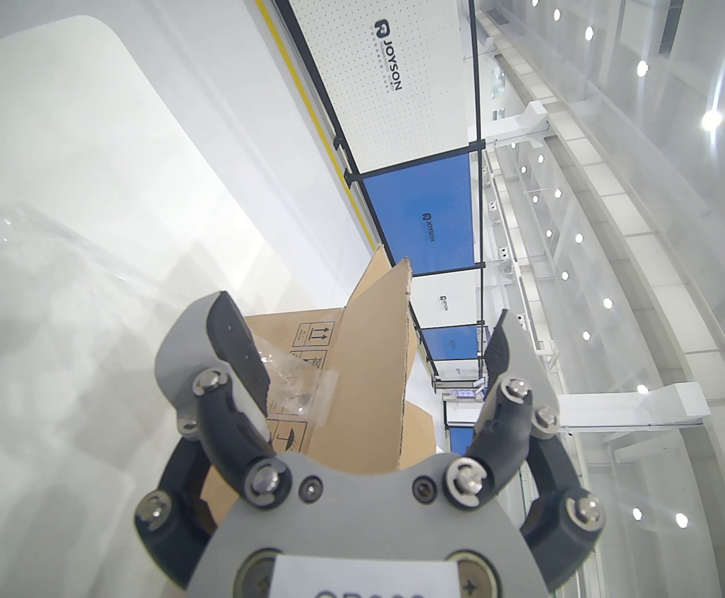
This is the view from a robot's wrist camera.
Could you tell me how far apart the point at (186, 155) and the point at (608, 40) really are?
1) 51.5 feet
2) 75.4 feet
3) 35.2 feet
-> 3
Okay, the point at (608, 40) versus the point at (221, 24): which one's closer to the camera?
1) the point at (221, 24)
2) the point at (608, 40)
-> 1
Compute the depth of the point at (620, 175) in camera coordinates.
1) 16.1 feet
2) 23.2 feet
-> 2
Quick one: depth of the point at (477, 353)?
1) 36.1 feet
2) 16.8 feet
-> 2
